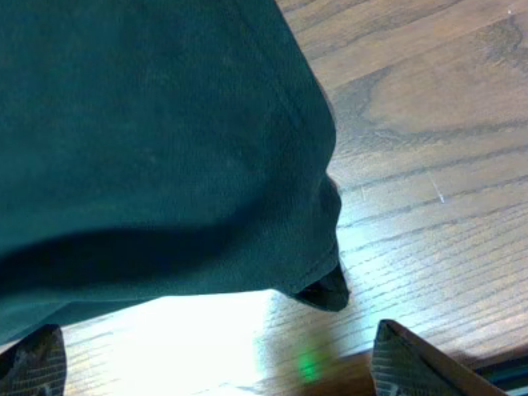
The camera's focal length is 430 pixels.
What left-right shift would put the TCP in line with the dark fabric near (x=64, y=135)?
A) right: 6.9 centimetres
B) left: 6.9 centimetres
B) left: 6.9 centimetres

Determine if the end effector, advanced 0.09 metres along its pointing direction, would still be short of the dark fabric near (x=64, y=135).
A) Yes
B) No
A) Yes

